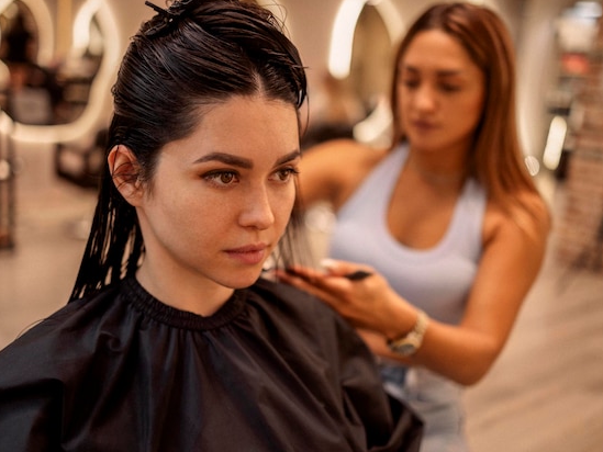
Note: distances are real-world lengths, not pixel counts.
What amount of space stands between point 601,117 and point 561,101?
13.4 ft

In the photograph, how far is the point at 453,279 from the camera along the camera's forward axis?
47.9 inches

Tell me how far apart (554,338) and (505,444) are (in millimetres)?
1098

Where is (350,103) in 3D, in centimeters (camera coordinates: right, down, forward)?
(44, -109, 577)

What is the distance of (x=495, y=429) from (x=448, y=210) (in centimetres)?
138

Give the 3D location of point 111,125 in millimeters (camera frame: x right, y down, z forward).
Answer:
(-231, -122, 787)

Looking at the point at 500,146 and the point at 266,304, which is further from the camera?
the point at 500,146

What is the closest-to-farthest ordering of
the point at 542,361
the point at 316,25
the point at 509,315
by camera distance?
the point at 509,315
the point at 542,361
the point at 316,25

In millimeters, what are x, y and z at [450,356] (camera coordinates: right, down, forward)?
(255, 223, 1115)

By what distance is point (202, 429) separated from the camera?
0.75 m

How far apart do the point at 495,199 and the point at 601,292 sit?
306cm

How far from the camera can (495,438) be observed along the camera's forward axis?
2.31m

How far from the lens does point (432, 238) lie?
1282mm

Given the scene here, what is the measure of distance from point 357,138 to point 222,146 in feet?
18.0

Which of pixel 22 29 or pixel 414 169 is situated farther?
pixel 22 29

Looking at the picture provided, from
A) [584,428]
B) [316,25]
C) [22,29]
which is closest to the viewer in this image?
[584,428]

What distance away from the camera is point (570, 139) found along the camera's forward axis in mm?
7692

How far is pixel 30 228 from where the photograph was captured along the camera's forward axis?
162 inches

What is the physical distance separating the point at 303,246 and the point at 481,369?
0.39 metres

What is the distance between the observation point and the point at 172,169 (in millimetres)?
711

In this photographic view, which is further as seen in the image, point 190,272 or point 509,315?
point 509,315

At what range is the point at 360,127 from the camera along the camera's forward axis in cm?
633

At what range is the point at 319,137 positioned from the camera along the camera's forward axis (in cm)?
481
